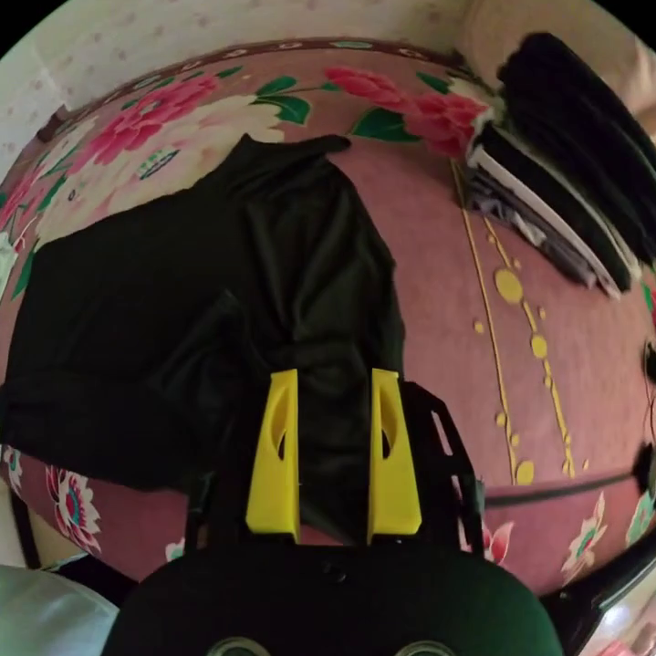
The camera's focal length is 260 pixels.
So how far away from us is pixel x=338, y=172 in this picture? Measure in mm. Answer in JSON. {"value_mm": 332}
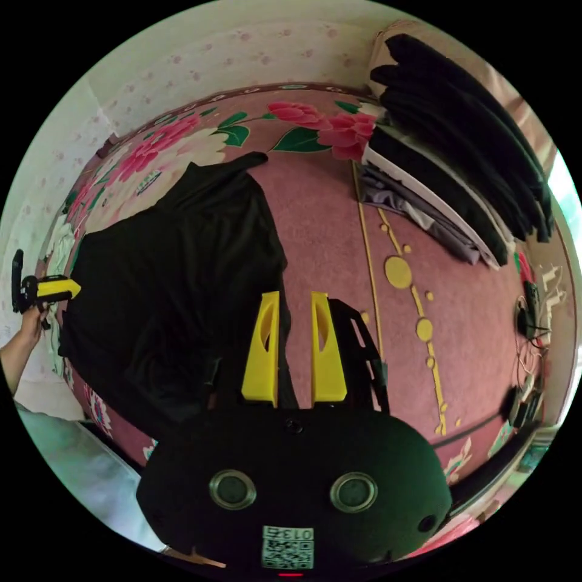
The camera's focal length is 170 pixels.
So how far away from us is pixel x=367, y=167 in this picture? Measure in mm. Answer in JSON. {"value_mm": 204}
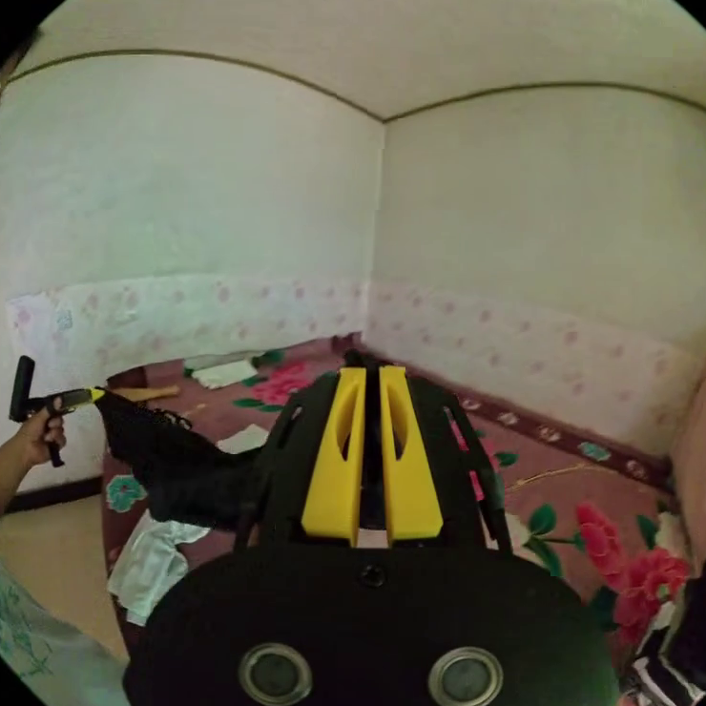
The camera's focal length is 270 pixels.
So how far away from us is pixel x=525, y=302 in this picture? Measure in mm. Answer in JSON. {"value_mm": 1204}
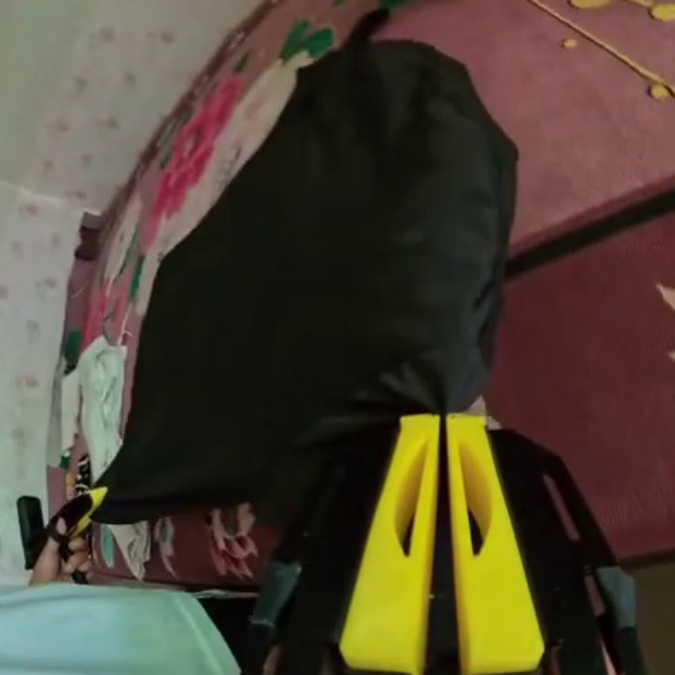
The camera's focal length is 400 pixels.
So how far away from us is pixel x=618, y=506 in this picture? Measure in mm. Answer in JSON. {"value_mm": 158}
